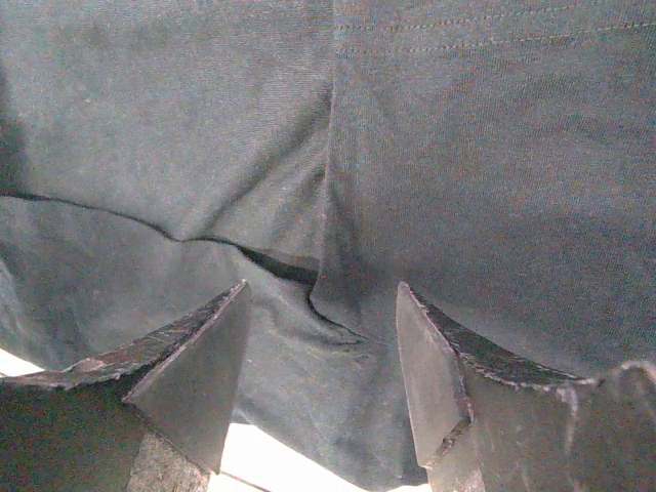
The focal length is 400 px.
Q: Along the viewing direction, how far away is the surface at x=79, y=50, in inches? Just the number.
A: 7
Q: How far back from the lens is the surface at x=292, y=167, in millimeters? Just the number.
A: 159
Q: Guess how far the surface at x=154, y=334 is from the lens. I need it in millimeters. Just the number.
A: 96
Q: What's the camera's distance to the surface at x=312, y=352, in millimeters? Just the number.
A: 196
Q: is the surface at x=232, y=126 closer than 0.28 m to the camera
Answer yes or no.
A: yes
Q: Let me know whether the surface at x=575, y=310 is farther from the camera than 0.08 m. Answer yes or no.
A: yes
